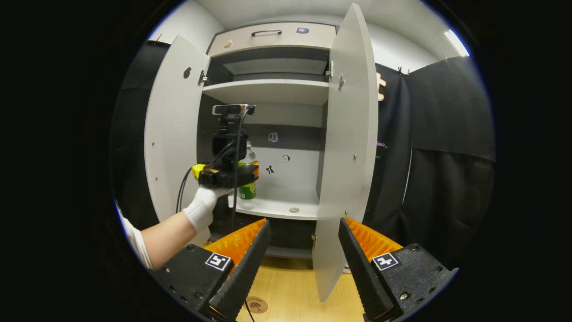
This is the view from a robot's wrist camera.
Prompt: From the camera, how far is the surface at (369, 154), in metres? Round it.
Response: 0.20 metres.

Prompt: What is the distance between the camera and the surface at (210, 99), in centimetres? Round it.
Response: 56 centimetres.

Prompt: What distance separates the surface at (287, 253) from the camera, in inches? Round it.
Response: 22 inches.

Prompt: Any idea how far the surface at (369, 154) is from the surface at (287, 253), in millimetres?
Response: 601 millimetres.

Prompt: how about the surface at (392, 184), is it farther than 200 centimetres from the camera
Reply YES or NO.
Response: NO.

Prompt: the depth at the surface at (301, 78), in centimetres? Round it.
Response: 71 centimetres.

